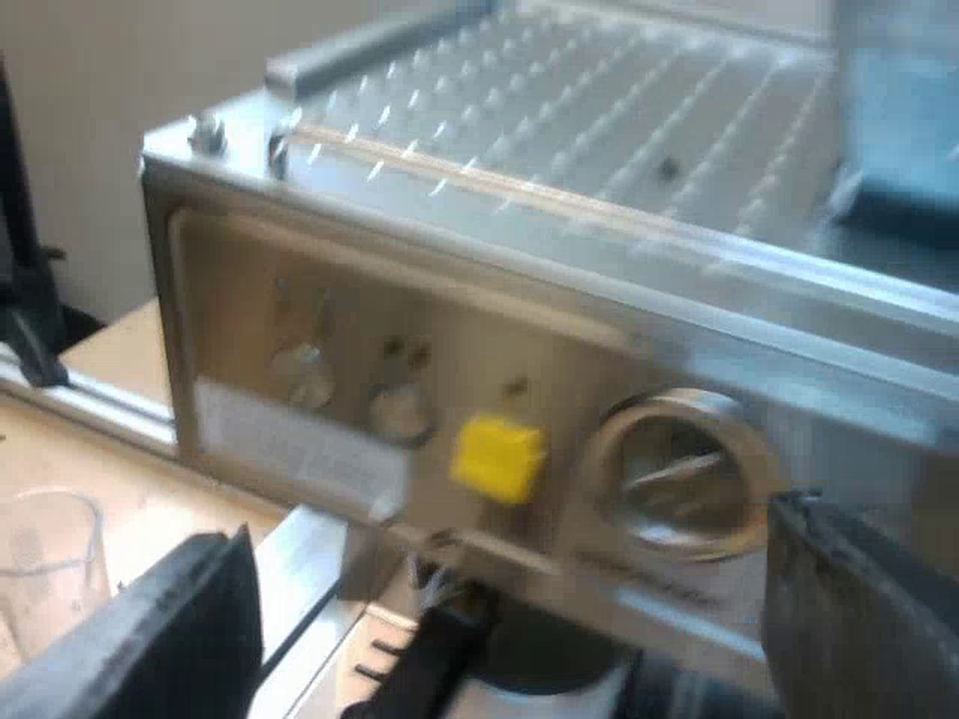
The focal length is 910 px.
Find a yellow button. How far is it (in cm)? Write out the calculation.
Location: (498, 459)
Edge pixels: (456, 444), (541, 473)
Apparent size = sqrt((541 - 456)^2 + (473 - 444)^2) = 90 px
Actual size: about 2.4 cm
Depth = focal length * actual size / apparent size = 910 * 2.4 / 90 = 24.3 cm
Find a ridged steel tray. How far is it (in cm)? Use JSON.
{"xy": [630, 122], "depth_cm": 30.6}
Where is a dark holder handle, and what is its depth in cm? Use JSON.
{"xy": [435, 658], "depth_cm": 29.1}
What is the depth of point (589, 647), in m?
0.333
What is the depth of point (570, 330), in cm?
21.3
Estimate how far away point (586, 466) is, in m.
0.230
